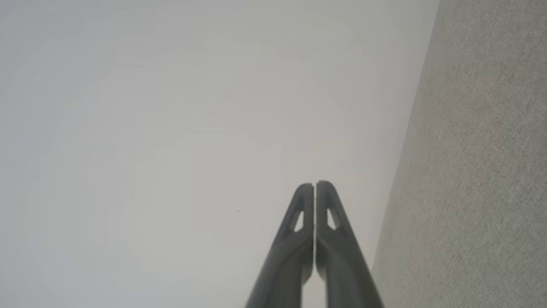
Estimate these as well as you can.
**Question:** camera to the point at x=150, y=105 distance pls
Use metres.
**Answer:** 0.565

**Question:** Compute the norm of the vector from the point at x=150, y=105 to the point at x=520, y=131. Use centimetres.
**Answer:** 55.2

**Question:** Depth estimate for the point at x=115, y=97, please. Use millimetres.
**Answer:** 561

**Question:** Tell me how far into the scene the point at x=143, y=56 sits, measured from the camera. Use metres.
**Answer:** 0.526

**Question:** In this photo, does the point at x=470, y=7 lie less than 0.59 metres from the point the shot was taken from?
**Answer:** yes

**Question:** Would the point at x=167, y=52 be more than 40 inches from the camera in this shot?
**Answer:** no

